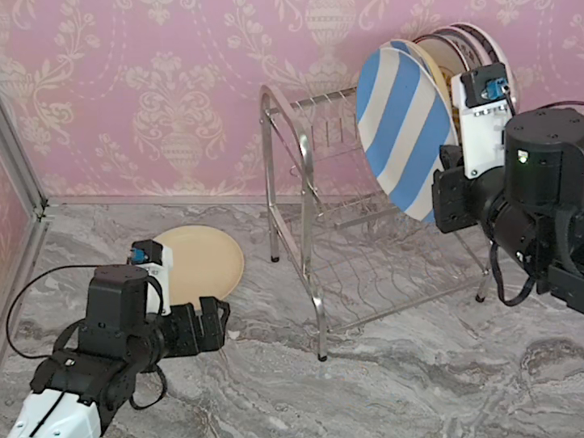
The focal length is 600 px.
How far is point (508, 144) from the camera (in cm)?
43.7
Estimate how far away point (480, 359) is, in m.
1.003
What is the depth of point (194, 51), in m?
1.013
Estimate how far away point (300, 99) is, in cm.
92.1
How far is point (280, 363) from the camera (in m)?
1.001
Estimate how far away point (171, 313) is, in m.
0.730
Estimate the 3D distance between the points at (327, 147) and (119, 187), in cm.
44.1
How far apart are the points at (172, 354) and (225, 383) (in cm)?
25.3
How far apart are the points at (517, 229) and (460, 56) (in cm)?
37.2
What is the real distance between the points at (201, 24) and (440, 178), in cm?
60.8
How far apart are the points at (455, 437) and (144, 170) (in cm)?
77.3
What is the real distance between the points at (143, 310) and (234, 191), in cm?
65.0
